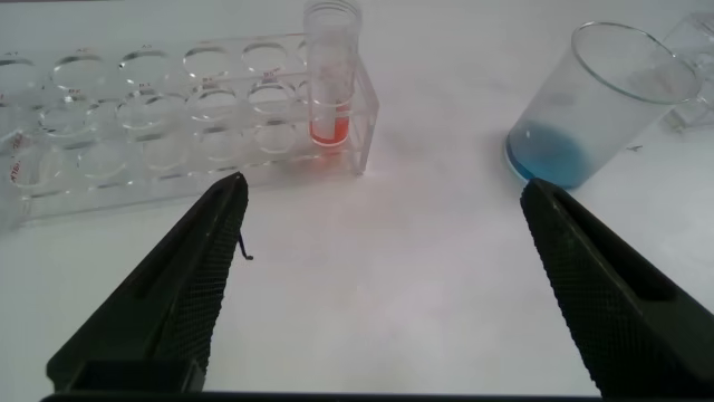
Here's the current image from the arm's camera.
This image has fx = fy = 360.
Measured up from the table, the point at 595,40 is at 0.096 m.
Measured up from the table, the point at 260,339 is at 0.000 m.
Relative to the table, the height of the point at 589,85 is 0.096 m.
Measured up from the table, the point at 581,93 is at 0.088 m.
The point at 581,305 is 0.144 m above the table.
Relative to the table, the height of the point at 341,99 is 0.065 m.
